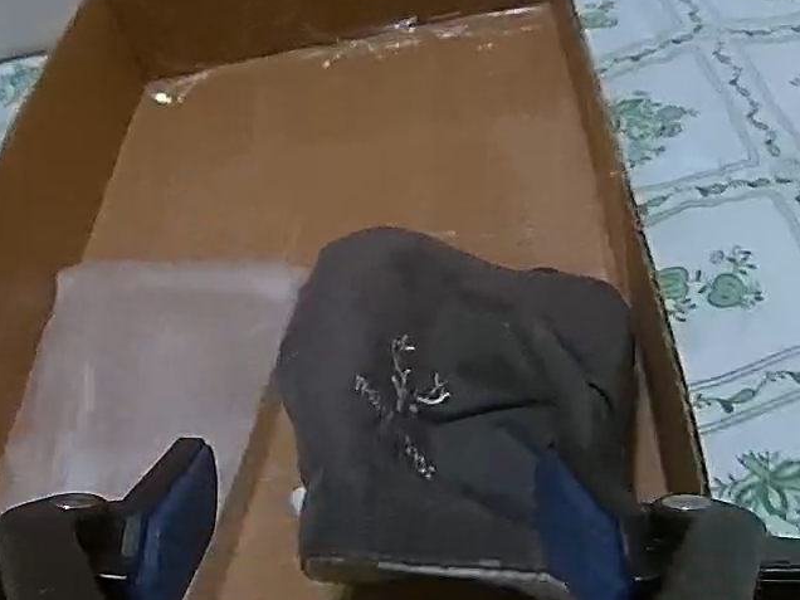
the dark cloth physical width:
9.1 cm
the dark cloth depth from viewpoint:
23.2 cm
